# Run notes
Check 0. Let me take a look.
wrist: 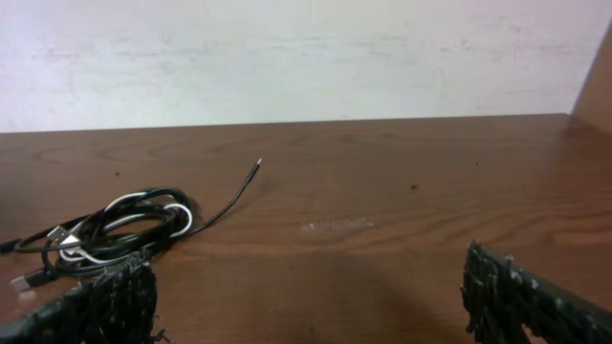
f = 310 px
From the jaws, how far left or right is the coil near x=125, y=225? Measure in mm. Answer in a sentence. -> It comes to 210 millimetres to the left.
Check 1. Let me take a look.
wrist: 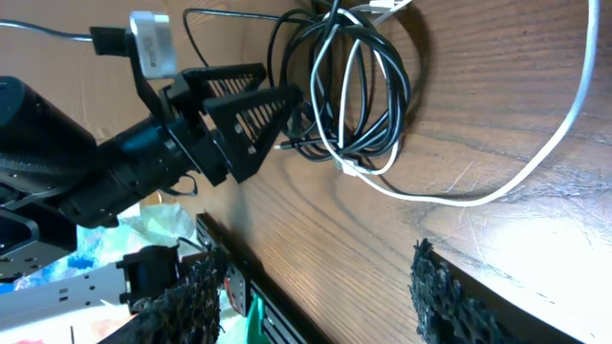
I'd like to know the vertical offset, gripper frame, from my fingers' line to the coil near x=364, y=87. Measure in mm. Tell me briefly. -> A correction of 31 millimetres up.
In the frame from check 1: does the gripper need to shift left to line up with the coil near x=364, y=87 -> no
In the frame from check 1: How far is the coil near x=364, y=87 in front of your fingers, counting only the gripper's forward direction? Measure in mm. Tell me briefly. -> Looks like 171 millimetres.
